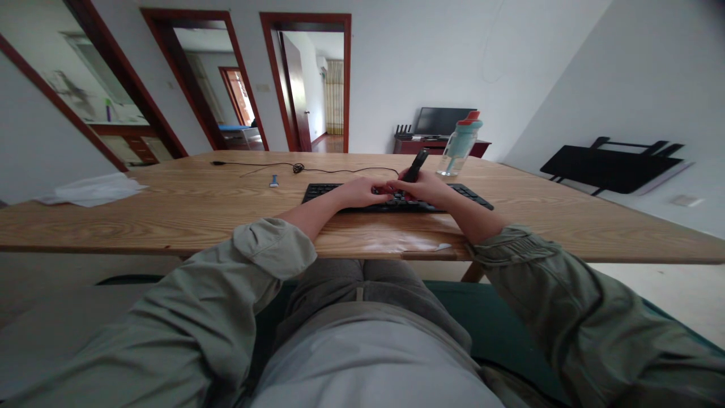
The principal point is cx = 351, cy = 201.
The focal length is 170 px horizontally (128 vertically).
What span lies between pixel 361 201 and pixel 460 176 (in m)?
0.47

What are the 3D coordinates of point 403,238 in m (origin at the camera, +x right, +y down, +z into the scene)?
(0.090, 0.084, 0.302)

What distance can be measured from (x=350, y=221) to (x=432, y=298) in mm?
340

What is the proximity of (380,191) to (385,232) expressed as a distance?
0.377 ft

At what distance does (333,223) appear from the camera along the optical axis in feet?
1.12

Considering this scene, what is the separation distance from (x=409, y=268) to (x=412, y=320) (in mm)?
234

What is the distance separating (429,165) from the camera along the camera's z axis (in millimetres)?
673

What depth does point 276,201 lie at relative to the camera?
0.41 m

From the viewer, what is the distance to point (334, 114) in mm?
5404

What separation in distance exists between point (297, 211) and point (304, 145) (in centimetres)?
298.2

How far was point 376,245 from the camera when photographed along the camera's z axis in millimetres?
286

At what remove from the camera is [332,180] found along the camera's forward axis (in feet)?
1.75

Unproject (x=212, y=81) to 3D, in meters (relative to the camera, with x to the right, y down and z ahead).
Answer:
(-3.552, -4.055, 4.457)

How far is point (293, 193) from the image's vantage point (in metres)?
0.45

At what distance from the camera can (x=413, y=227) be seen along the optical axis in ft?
1.09

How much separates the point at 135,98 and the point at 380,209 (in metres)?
2.77

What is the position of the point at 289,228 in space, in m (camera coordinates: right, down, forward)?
(-0.078, 0.045, 0.221)

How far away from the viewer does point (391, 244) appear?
0.29 metres
